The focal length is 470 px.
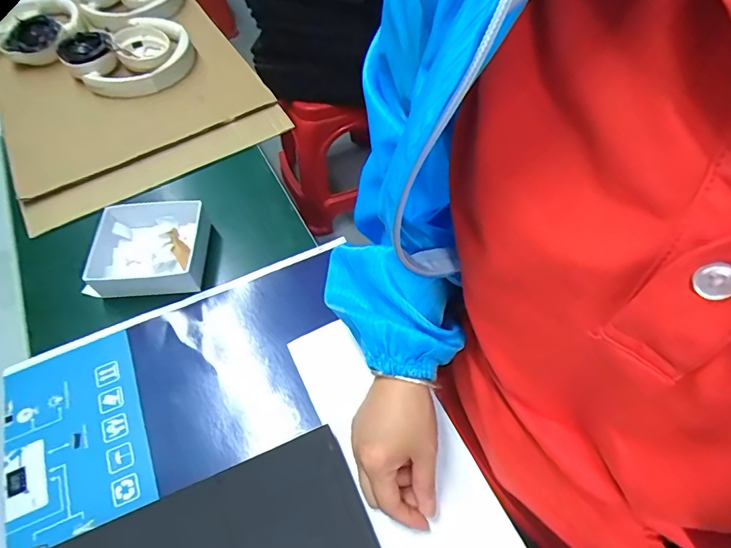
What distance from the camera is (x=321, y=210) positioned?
1322 millimetres

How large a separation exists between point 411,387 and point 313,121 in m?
0.886

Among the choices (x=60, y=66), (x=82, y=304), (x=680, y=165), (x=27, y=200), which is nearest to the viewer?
(x=680, y=165)

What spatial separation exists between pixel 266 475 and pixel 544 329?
0.250 meters

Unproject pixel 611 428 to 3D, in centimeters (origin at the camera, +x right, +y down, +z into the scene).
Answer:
(10.5, 6.6, 20.3)

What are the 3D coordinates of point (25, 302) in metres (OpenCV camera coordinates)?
(-0.342, 0.029, 0.461)

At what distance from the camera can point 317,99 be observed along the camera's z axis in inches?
43.28

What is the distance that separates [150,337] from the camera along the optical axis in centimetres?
44.4

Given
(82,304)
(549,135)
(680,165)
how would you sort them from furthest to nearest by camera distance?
(82,304)
(549,135)
(680,165)

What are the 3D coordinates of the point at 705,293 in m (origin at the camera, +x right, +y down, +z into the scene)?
(0.104, 0.006, 0.145)

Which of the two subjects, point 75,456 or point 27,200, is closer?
point 75,456

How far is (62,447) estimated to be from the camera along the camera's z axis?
0.392m

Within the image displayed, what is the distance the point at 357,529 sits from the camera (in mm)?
337

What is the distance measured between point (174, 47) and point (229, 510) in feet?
1.949

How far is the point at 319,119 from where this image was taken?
1091 millimetres

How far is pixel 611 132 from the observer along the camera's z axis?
0.161 meters

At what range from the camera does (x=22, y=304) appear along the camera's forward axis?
1.504 feet

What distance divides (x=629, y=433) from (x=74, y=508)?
0.400 m

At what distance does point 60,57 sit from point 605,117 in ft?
2.296

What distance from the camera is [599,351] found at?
189 mm

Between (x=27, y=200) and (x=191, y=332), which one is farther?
(x=27, y=200)

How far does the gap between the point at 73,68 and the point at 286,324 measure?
46.3 centimetres
